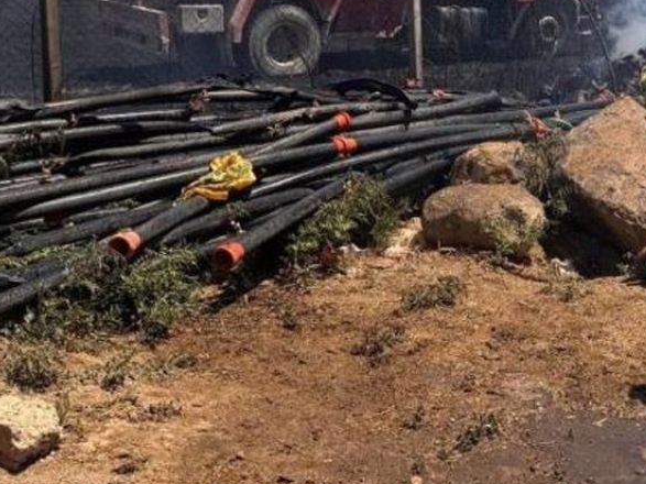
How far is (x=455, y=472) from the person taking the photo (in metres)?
3.95

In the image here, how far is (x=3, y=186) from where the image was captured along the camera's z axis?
20.0 feet

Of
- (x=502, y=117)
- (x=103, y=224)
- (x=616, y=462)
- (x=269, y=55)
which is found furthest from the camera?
(x=269, y=55)

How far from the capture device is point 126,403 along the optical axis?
464 cm

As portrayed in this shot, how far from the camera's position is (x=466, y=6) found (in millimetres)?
15201

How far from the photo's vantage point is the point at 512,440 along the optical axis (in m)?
4.17

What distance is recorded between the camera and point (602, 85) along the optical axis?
12629mm

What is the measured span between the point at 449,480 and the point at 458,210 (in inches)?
108

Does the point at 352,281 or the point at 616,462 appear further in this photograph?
the point at 352,281

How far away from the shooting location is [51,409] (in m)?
4.15

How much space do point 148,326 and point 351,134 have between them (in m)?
2.11

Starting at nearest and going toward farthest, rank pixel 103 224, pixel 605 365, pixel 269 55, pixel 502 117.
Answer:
pixel 605 365 < pixel 103 224 < pixel 502 117 < pixel 269 55

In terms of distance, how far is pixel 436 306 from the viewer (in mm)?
5625

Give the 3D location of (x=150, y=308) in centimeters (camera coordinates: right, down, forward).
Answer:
(-81, 31, 552)

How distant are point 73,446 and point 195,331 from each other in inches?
56.8

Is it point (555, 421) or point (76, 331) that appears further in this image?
point (76, 331)

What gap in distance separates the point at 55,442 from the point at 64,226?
6.98 ft

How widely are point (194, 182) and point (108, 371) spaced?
64.4 inches

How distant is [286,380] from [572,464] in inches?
55.9

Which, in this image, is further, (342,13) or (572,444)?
(342,13)

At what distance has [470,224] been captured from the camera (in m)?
6.40

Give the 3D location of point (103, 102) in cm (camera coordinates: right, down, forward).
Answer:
(-127, -82, 677)

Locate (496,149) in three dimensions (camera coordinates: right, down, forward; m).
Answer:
(1.07, -0.57, 6.90)
